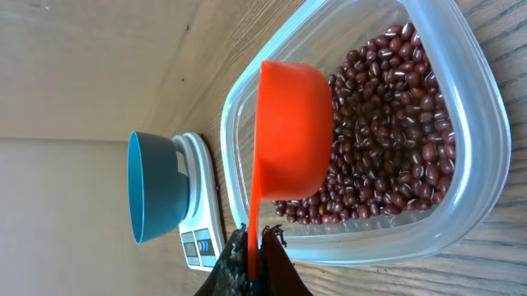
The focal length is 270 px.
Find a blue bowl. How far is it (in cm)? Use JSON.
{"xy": [158, 184], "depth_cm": 34.0}
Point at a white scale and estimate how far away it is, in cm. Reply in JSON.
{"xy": [200, 225], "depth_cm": 39.4}
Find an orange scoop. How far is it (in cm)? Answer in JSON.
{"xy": [293, 128], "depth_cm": 9.7}
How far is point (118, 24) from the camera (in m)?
0.479
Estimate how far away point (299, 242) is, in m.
0.139
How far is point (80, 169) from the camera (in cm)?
102.5
